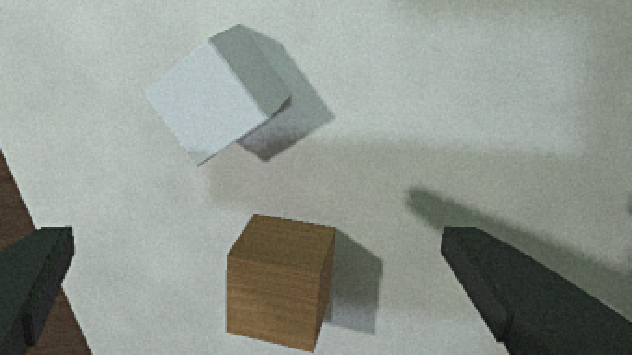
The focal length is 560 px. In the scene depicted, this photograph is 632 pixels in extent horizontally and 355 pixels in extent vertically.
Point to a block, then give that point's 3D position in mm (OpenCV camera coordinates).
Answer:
(216,93), at (-40, -34, 219)

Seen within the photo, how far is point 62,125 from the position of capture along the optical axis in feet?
0.94

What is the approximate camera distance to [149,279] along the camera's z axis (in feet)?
1.03

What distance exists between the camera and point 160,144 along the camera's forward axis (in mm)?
278

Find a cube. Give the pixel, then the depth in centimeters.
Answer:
[279,281], 24.6 centimeters

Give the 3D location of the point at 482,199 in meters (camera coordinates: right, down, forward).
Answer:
(0.071, 0.009, 0.258)

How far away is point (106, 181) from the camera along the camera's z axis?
29.4 centimetres

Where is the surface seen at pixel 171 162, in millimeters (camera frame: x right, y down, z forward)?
(-75, -8, 281)

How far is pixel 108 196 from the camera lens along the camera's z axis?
29.7 centimetres

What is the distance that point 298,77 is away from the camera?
0.823 ft

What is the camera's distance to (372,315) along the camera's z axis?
293mm

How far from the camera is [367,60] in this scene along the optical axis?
242mm
